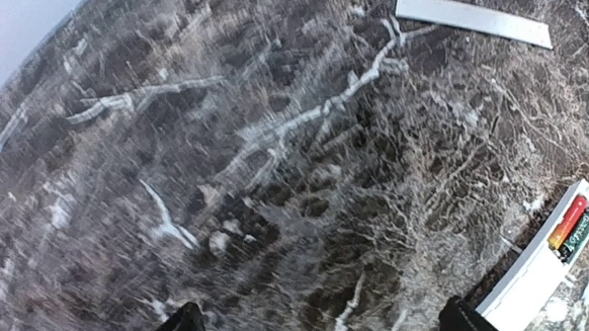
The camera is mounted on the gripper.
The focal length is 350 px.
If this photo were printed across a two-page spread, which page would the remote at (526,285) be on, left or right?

right

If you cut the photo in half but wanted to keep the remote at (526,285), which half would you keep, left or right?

right

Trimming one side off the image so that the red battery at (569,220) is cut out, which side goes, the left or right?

right

